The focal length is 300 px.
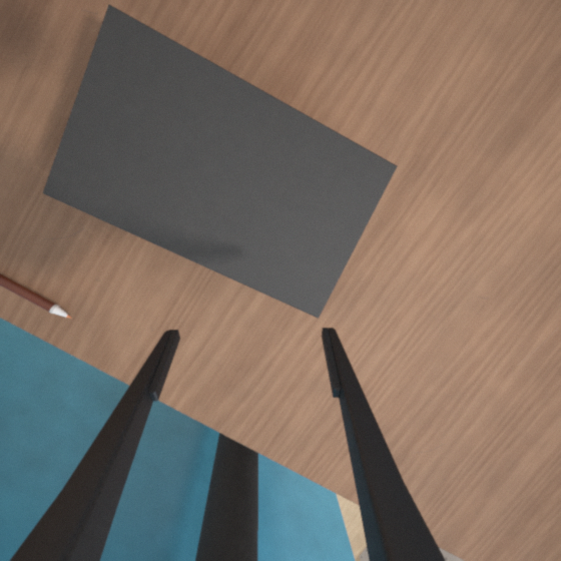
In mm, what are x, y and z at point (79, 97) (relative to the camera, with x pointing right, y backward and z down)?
(-105, -155, -95)

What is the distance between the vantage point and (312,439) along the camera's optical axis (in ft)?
0.89

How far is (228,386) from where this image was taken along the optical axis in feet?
0.84

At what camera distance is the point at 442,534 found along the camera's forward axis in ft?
1.00

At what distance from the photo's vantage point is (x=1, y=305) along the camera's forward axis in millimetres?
231

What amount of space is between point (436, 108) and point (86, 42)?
254 millimetres

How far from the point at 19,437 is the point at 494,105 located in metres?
0.75

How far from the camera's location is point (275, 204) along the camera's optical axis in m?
0.17

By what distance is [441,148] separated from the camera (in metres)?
0.23

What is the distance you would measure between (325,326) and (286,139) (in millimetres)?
150

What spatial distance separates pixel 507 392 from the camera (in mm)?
278

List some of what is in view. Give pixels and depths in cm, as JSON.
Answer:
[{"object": "pen", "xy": [31, 297], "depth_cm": 22.4}, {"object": "box", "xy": [213, 167], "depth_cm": 16.6}]

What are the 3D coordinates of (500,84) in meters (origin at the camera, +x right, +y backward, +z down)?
(0.168, -0.227, -0.149)

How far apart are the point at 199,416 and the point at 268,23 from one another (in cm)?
31.0

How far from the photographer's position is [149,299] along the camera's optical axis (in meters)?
0.24

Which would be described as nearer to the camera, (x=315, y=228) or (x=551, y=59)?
(x=315, y=228)

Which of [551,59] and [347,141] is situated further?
[551,59]
